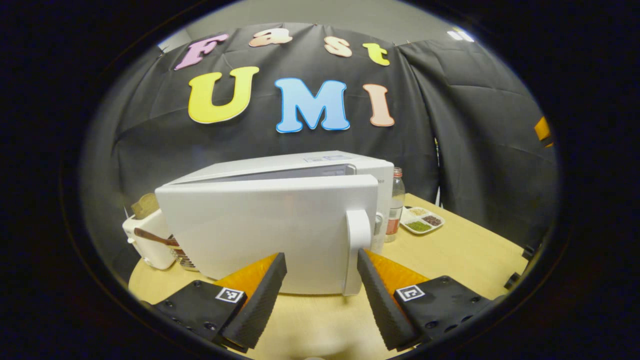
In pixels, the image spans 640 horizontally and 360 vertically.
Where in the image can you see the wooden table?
(465,250)

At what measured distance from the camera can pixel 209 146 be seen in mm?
551

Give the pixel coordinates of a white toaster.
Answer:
[145, 242]

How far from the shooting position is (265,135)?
0.649 m

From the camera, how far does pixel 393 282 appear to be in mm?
80

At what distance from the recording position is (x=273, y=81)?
1.965 ft

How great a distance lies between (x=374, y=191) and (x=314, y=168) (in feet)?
0.387

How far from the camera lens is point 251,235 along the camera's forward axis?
6.85 inches

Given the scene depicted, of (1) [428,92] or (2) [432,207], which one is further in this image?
(1) [428,92]

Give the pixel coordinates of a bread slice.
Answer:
[145,205]

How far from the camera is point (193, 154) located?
0.523 m

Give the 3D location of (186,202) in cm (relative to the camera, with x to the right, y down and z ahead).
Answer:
(-17.6, 3.0, 15.9)

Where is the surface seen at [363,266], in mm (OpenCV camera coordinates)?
(39, 83, 117)

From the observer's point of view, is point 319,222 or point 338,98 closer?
point 319,222

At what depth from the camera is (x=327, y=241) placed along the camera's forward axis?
6.99 inches

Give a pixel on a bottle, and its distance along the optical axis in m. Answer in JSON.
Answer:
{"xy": [395, 207], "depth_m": 0.372}

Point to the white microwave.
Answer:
(320, 162)

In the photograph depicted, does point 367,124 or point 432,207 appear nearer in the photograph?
point 432,207

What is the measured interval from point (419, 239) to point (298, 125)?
0.710 meters

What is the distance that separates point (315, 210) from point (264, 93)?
0.711 meters

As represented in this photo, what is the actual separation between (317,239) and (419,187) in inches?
38.66

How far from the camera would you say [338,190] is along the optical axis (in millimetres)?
158
